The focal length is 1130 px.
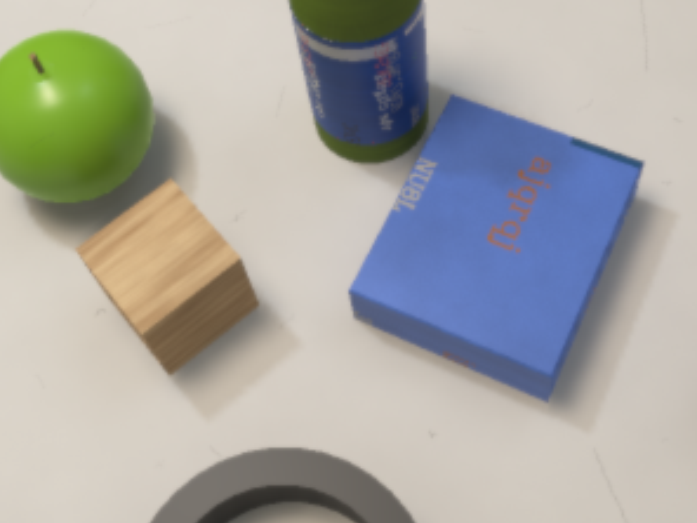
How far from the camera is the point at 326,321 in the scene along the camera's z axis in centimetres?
42.7

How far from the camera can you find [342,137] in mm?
439

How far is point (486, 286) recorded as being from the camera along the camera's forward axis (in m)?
0.398

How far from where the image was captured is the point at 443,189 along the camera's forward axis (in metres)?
0.415

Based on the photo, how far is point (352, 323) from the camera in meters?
0.425

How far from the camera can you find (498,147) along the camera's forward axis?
1.380 ft

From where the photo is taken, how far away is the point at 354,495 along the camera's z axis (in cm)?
37.5
